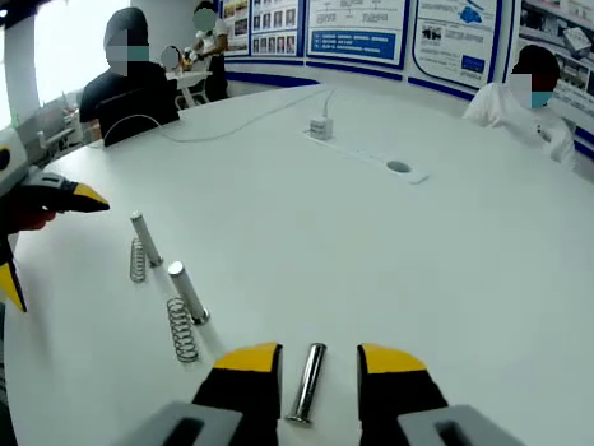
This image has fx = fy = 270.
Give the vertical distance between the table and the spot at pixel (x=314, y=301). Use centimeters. 0.0
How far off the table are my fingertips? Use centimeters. 5.2
